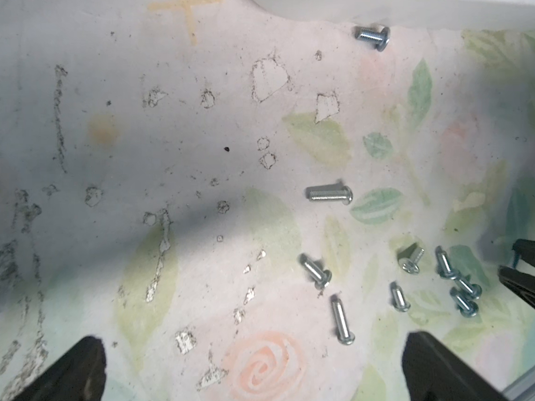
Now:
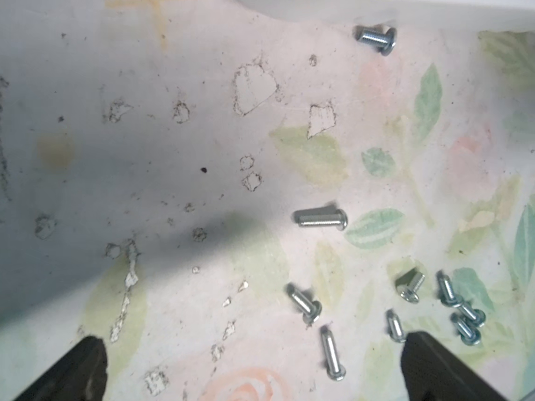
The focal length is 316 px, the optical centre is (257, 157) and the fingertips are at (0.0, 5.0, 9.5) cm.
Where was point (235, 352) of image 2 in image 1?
[254, 316]
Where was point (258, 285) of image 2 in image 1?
[274, 254]
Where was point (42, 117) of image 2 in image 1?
[94, 101]
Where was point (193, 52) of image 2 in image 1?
[217, 48]
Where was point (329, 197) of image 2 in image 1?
[336, 176]
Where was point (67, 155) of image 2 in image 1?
[113, 133]
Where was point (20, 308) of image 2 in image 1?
[71, 268]
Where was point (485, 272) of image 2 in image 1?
[479, 249]
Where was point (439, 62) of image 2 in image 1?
[428, 58]
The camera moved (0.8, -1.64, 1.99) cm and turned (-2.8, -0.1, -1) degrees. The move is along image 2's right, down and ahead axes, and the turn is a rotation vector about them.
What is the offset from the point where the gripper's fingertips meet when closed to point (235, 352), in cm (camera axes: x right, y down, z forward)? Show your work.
Match in image 1: (254, 316)
Lens distortion: small
Without the rotation = (254, 316) rotated by (2.8, 0.1, 1) degrees = (252, 297)
Shift in y = 297 - 352 = -55 px
Pixels from centre = 297 - 157 = 140 px
Depth = (focal length * move down - pixels from centre * move ahead) / shift = (316 * (-1.64) - 140 * 1.99) / (-55) = (-518.24 - 278.6) / (-55) = -796.84 / (-55) = 14.5 cm
Right of the camera ~ -1.0 cm
Down from the camera ~ 8.4 cm
From the fingertips = (right, down, depth) - fingertips = (-1.0, 8.4, 14.5) - (0.0, 5.0, 9.5) = (-1.0, 3.4, 5.0) cm
Between the fingers? no
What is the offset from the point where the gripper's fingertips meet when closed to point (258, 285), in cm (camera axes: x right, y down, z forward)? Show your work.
Match in image 1: (274, 254)
Lens distortion: small
Without the rotation = (274, 254) rotated by (2.8, 0.1, 1) degrees = (273, 238)
Shift in y = 238 - 285 = -47 px
Pixels from centre = 238 - 157 = 81 px
Depth = (focal length * move down - pixels from centre * move ahead) / shift = (316 * (-1.64) - 81 * 1.99) / (-47) = (-518.24 - 161.19) / (-47) = -679.43 / (-47) = 14.5 cm
Right of the camera ~ 0.1 cm
Down from the camera ~ 5.5 cm
From the fingertips = (right, down, depth) - fingertips = (0.1, 5.5, 14.5) - (0.0, 5.0, 9.5) = (0.1, 0.5, 5.0) cm
Between the fingers? no
